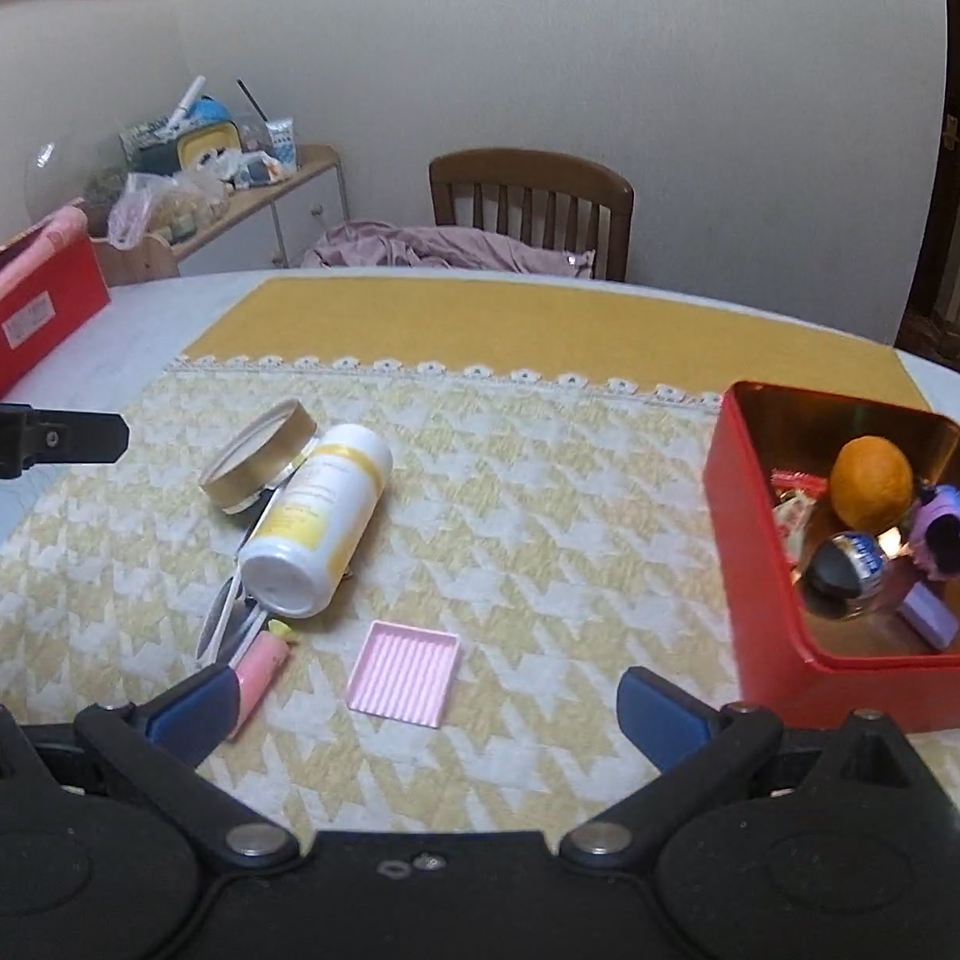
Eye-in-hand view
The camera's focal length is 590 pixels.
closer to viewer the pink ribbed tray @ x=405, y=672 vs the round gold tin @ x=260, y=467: pink ribbed tray
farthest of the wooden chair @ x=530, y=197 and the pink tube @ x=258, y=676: wooden chair
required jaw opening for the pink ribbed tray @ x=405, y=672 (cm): 4.5
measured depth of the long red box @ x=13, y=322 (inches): 19.9
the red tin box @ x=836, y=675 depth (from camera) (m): 0.170
